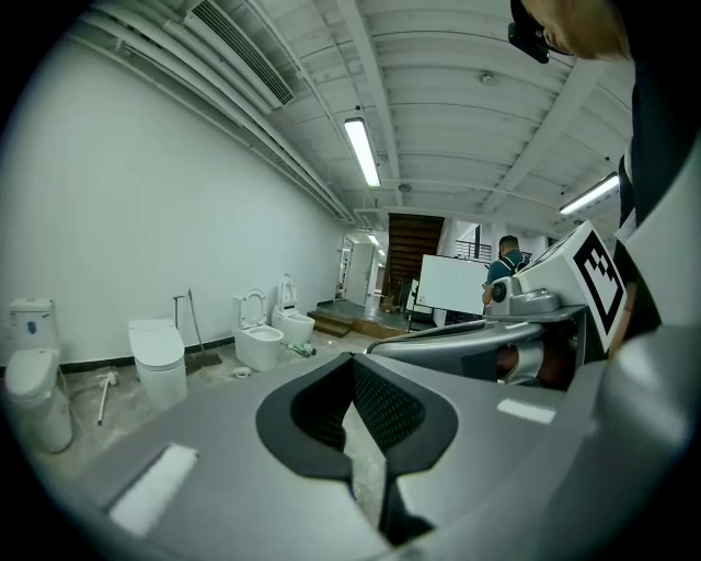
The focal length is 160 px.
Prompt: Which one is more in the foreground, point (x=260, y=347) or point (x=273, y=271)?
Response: point (x=260, y=347)

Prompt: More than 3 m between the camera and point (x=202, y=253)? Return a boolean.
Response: false

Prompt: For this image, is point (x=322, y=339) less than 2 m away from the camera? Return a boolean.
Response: false

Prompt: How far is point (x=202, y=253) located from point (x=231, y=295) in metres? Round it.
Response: 0.6

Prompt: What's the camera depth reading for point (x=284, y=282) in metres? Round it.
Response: 2.4

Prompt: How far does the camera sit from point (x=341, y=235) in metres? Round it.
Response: 4.6

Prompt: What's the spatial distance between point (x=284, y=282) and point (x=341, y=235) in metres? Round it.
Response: 2.7

